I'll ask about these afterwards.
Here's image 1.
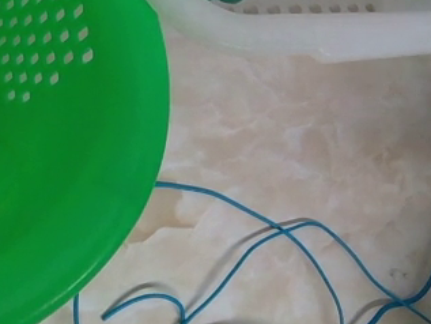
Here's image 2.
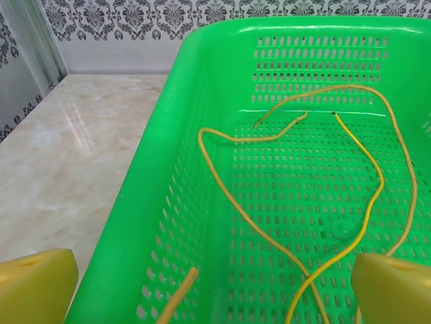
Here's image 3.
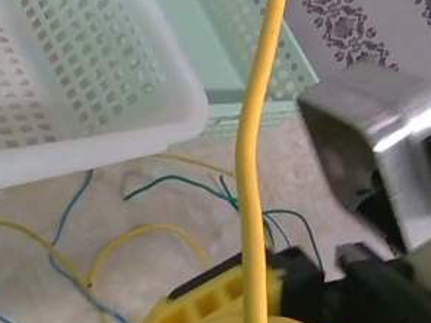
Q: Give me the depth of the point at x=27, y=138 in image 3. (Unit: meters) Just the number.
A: 0.401
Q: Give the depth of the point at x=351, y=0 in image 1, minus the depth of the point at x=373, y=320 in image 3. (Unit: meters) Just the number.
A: 0.154
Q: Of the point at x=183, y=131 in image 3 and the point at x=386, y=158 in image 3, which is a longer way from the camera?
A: point at x=183, y=131 in image 3
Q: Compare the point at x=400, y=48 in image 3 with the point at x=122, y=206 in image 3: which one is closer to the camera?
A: point at x=122, y=206 in image 3
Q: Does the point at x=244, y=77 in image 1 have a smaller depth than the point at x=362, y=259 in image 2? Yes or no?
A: no
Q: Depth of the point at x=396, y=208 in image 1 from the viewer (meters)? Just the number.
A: 0.329
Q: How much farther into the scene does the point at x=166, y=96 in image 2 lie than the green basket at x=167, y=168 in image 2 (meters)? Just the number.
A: 0.036
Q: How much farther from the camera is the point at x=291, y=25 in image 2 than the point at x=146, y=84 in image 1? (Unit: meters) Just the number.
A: 0.116
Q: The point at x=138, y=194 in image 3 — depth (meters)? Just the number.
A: 0.455
